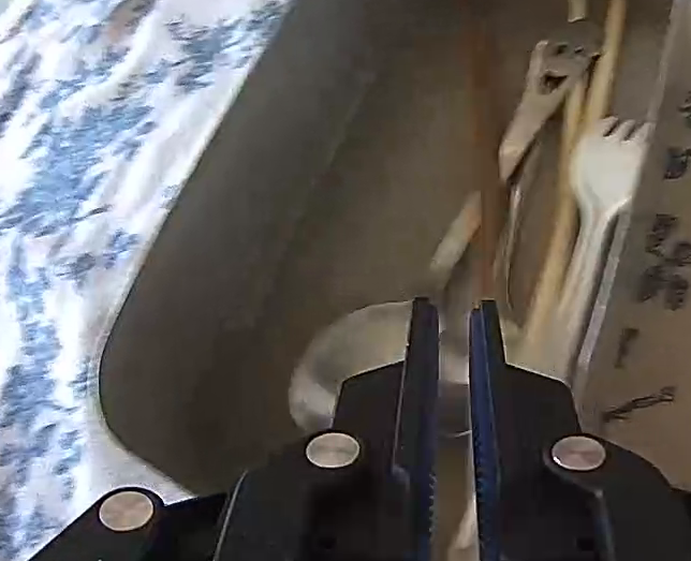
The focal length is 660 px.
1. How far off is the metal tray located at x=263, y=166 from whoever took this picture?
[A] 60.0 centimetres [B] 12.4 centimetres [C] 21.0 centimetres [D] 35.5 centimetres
C
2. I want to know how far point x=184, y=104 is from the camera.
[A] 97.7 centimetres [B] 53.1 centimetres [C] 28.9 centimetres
C
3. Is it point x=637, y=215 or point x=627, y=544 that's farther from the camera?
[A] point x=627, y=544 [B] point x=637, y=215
B
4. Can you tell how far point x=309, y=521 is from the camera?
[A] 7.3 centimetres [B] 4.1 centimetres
A
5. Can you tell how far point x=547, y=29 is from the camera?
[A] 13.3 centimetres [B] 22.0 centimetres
B
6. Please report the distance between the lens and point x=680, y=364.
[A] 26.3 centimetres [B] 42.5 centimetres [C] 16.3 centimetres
C
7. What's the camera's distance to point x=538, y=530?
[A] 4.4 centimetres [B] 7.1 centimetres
B
